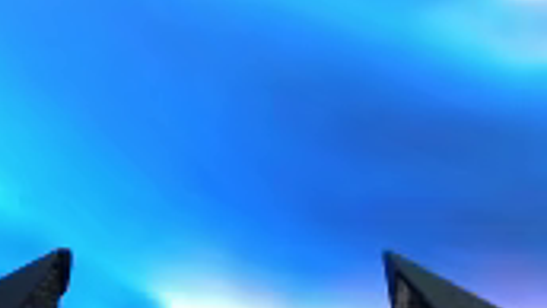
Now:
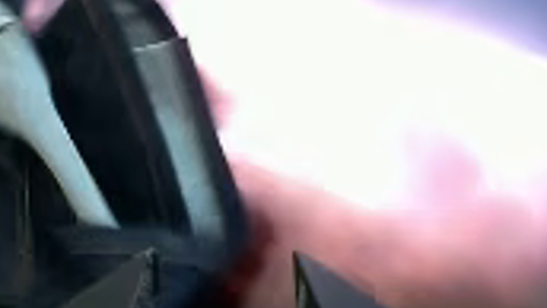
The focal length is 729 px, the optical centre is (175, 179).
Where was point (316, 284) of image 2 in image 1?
on the gripper
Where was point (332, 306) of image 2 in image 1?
on the gripper
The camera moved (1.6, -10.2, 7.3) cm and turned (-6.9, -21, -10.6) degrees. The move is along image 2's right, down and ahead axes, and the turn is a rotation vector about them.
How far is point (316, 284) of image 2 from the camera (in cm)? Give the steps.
Match in image 1: it moves with the camera, so can't triangulate
Depth by eye ≈ 15.2 cm
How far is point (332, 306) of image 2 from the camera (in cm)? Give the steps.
Match in image 1: it moves with the camera, so can't triangulate
Depth by eye ≈ 14.2 cm
